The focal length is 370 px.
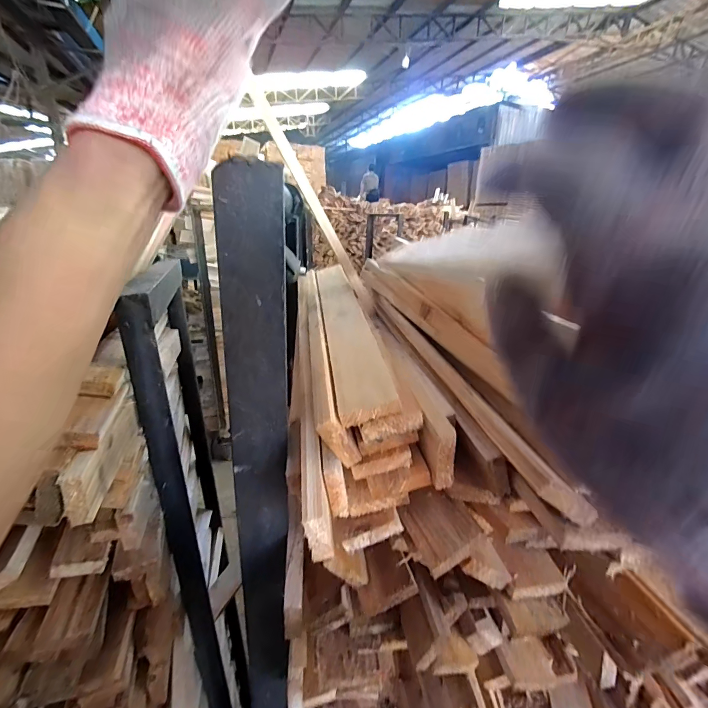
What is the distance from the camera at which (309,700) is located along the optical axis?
1.341 ft

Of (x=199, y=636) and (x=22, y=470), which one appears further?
(x=199, y=636)

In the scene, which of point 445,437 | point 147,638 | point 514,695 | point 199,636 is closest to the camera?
point 445,437

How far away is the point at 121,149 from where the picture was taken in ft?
0.563

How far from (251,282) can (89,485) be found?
197 mm

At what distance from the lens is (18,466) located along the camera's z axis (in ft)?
0.593

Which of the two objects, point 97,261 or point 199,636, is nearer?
point 97,261

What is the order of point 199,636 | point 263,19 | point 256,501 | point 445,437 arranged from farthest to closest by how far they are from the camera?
1. point 199,636
2. point 256,501
3. point 445,437
4. point 263,19

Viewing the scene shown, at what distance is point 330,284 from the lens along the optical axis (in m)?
0.635

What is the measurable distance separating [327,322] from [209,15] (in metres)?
0.331

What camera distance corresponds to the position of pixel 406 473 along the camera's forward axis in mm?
307

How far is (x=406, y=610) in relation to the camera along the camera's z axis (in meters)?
0.384

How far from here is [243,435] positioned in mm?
328

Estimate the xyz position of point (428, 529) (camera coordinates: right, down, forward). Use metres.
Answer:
(0.062, 0.144, 0.303)

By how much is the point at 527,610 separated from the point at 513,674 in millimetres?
158

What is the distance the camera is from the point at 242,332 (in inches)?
11.54

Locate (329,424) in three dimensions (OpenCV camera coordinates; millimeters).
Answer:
(-19, 55, 286)

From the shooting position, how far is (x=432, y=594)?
37.2cm

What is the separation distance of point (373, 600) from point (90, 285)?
0.333 meters

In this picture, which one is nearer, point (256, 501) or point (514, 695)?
point (256, 501)

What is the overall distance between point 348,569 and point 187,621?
344 millimetres

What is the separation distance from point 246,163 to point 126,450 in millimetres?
294

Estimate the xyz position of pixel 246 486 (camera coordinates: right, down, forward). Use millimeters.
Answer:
(-101, 125, 346)
